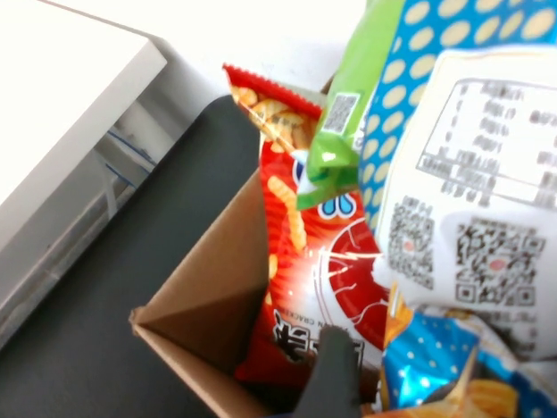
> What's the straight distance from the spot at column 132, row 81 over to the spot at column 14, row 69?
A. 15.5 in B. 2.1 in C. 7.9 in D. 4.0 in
C
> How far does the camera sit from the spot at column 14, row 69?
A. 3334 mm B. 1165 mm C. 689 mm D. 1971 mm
C
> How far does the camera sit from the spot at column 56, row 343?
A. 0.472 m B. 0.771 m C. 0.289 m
A
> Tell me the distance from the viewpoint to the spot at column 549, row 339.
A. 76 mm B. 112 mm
B
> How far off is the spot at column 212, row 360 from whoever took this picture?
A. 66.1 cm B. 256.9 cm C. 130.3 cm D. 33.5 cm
D
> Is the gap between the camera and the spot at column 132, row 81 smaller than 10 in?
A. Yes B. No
B
